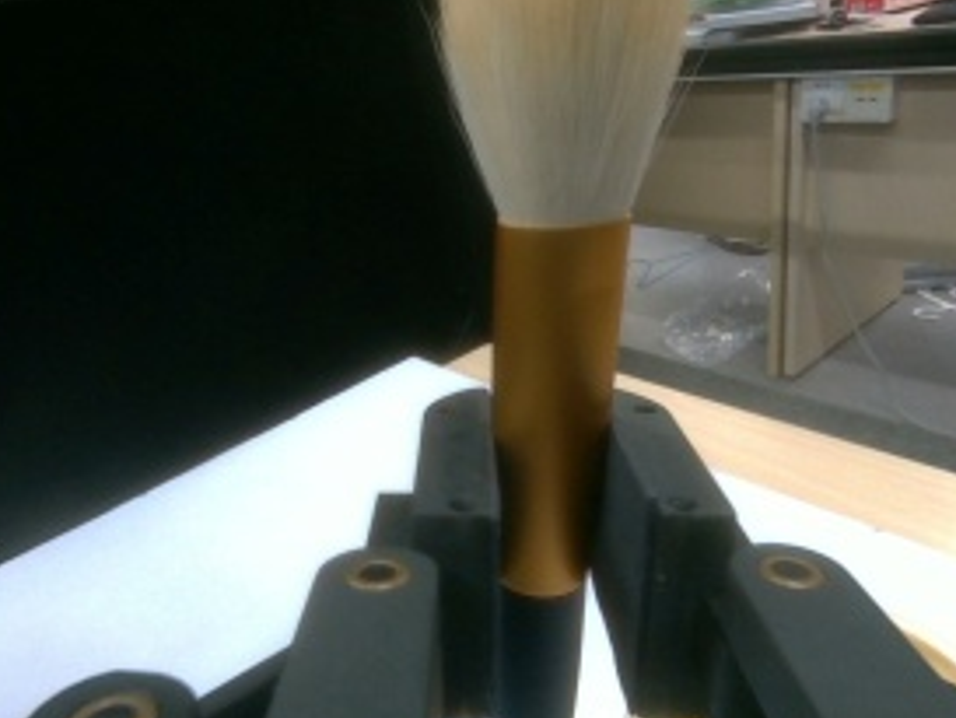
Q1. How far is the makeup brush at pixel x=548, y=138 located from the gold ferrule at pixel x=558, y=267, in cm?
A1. 1.4 cm

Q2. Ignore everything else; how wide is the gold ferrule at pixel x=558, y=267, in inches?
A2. 0.5 in

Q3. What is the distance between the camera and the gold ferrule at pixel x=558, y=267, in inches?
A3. 3.3 in

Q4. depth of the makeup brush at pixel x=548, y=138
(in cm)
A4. 7.9 cm

